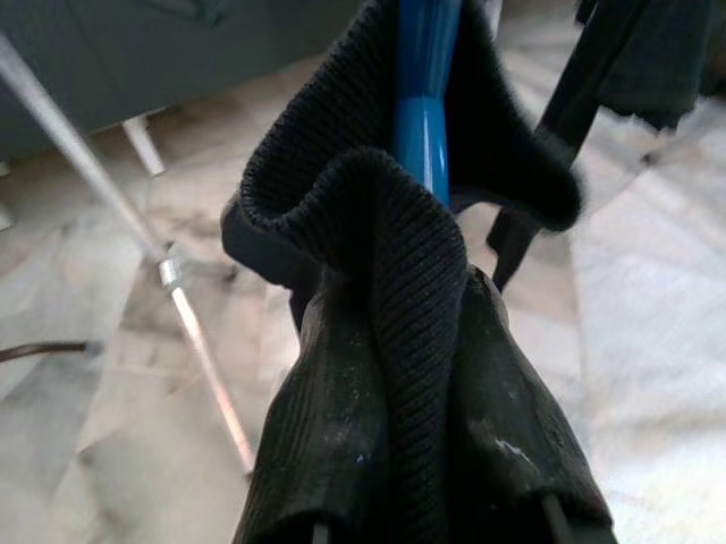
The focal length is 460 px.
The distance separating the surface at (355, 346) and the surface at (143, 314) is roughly 0.998m.
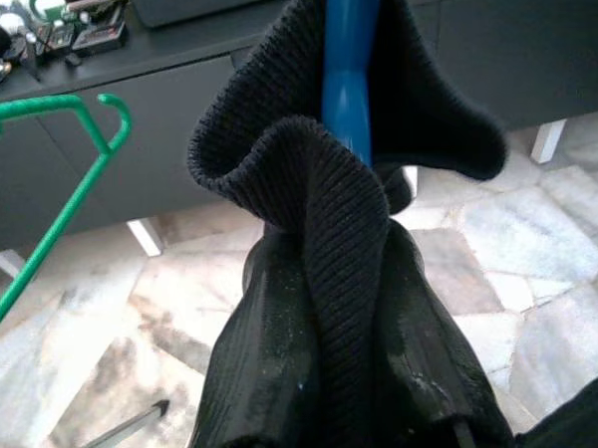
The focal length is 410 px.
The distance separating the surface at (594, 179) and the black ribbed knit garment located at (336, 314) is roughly 1.219m.
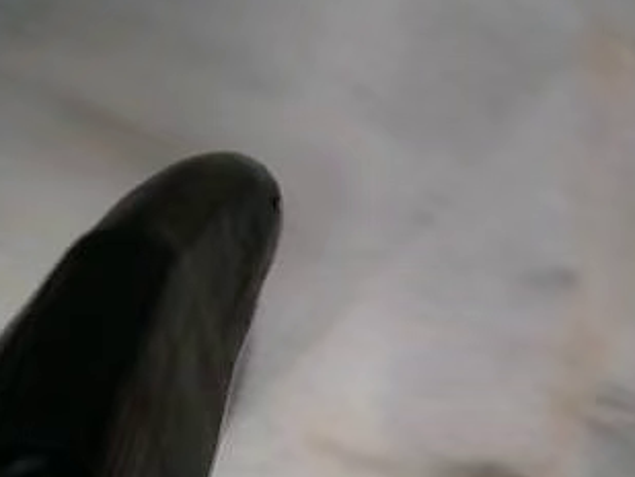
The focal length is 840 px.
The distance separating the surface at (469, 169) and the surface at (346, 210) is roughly 0.103m.
